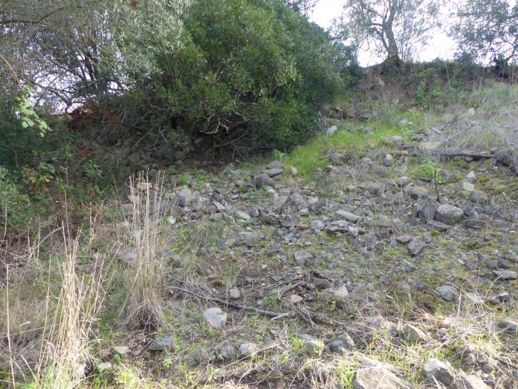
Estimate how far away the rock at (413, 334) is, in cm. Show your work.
Endpoints: (403, 328), (425, 341)
Physical size ≈ 19.5 cm
Size in the image = √((425 - 403)² + (341 - 328)²) = 26 px
Focal length ≈ 400 px
Distance from the camera = focal length × physical size / size in the image = 400 × 19.5 / 26 = 300.0 cm
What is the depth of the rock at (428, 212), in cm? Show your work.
Endpoints: (435, 199), (423, 222)
Physical size ≈ 30.2 cm
Size in the image = √((435 - 423)² + (222 - 199)²) = 26 px
Distance from the camera = focal length × physical size / size in the image = 400 × 30.2 / 26 = 464.6 cm
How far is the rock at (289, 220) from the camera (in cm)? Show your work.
Endpoints: (278, 220), (296, 221)
Physical size ≈ 22.7 cm
Size in the image = √((296 - 278)² + (221 - 220)²) = 18 px
Distance from the camera = focal length × physical size / size in the image = 400 × 22.7 / 18 = 504.4 cm
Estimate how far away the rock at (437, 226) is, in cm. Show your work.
Endpoints: (426, 223), (447, 228)
Physical size ≈ 24.5 cm
Size in the image = √((447 - 426)² + (228 - 223)²) = 22 px
Distance from the camera = focal length × physical size / size in the image = 400 × 24.5 / 22 = 445.5 cm
